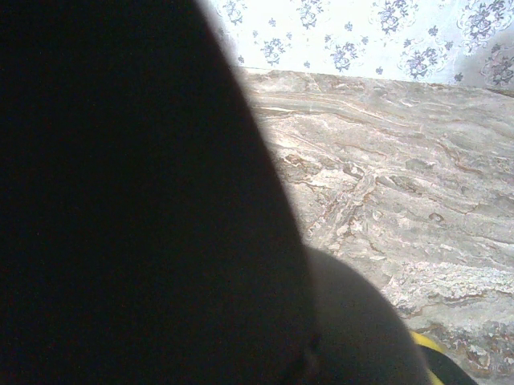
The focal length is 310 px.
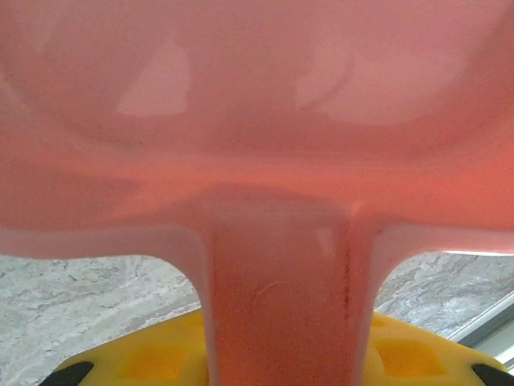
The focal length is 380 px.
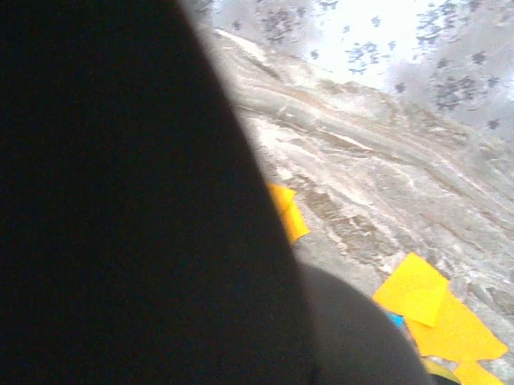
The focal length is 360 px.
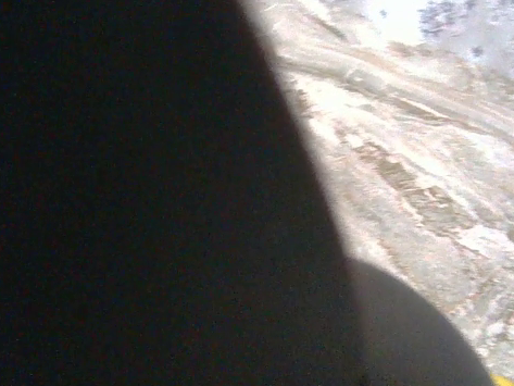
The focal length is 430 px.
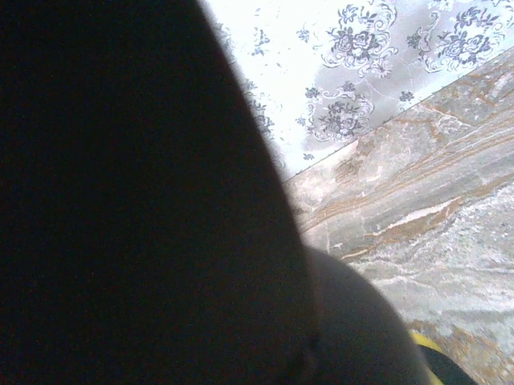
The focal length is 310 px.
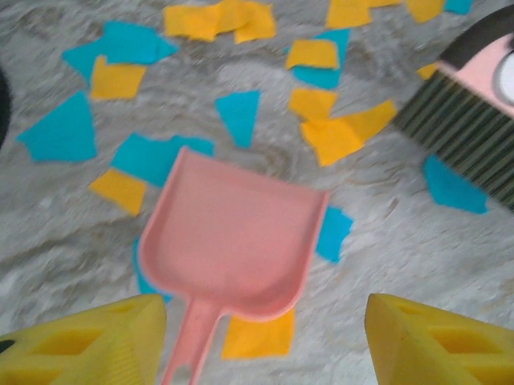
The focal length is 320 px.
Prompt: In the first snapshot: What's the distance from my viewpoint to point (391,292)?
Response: 29.1 centimetres

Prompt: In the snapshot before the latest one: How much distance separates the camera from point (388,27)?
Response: 23.7 centimetres

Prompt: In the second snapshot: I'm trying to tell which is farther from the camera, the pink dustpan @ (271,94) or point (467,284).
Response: Point (467,284)

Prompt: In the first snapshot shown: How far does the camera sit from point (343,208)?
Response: 35.3 centimetres

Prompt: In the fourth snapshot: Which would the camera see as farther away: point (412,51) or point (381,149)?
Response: Point (412,51)

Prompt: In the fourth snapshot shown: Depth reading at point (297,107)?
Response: 41.6 centimetres

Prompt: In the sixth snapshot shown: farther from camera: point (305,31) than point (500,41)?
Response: Yes

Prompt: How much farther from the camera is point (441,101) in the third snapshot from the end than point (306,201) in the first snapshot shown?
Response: 7.0 centimetres

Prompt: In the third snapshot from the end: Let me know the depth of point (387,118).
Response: 41.5 centimetres

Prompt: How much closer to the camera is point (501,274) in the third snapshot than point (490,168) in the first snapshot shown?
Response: 5.4 centimetres

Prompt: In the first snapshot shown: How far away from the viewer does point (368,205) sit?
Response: 35.4 centimetres

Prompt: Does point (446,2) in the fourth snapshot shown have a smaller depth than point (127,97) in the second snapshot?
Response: No

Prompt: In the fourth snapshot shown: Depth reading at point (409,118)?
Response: 41.7 centimetres

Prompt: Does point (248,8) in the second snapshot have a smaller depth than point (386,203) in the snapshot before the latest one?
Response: Yes

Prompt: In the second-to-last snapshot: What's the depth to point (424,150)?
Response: 26.6 centimetres

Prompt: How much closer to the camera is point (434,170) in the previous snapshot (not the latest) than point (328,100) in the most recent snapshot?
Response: 7.3 centimetres

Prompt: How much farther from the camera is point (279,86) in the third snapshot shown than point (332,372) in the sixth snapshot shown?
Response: 18.8 centimetres

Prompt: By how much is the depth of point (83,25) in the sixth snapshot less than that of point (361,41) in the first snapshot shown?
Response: 12.4 centimetres

